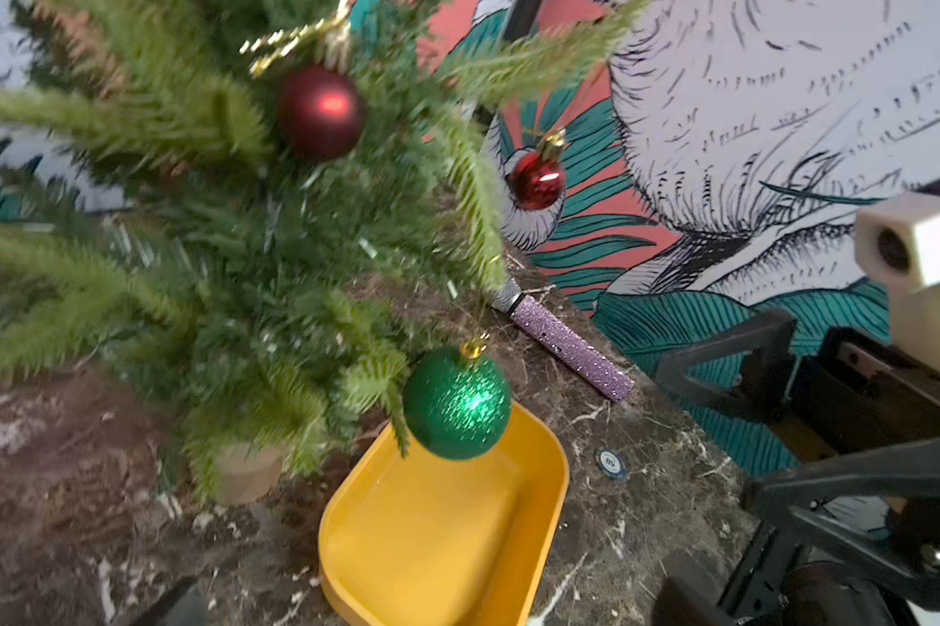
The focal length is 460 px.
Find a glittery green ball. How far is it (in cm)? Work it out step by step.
Location: (459, 393)
Endpoints: (405, 386), (508, 423)
Size in the image = √((508 - 405)² + (423 - 386)²) = 109 px
Real size ≈ 5.4 cm
Distance = focal length · real size / size in the image = 460 · 5.4 / 109 = 22.8 cm
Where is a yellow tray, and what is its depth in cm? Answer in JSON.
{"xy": [436, 532], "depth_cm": 41.7}
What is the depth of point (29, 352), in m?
0.170
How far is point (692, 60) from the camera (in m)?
0.611
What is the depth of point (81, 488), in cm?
35.0
